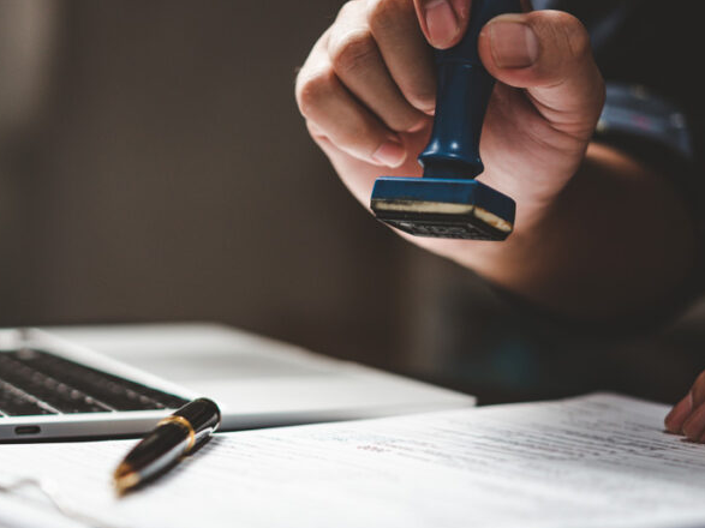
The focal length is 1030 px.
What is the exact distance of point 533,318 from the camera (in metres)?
0.83

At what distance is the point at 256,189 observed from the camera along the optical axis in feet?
7.08

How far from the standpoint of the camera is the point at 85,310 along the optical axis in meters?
2.05

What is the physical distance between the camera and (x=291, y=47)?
2149 millimetres

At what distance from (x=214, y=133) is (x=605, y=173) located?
142 centimetres

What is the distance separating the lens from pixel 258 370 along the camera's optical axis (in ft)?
2.32

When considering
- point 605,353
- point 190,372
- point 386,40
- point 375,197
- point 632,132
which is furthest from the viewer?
point 605,353

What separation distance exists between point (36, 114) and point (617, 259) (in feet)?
4.90

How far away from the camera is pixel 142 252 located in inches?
82.1

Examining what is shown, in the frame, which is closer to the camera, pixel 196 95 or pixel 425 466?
pixel 425 466

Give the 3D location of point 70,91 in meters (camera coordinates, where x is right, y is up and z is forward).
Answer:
(-0.56, 0.34, 2.03)

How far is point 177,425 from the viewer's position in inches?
16.2

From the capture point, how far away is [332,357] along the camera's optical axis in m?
0.83

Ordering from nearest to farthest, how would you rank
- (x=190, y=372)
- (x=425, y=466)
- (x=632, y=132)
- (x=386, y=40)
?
1. (x=425, y=466)
2. (x=386, y=40)
3. (x=190, y=372)
4. (x=632, y=132)

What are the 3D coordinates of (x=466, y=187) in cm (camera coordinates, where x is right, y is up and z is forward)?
(5, 3, 45)

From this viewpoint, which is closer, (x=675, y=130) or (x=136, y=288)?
(x=675, y=130)

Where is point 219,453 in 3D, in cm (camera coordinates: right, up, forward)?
(-6, -8, 43)

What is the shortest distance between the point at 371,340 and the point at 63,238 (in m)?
0.70

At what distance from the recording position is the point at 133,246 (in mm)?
2081

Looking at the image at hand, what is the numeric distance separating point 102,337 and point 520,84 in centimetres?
46

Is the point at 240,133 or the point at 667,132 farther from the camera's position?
the point at 240,133

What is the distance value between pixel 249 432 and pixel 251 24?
1.72 meters

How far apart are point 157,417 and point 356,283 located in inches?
69.3
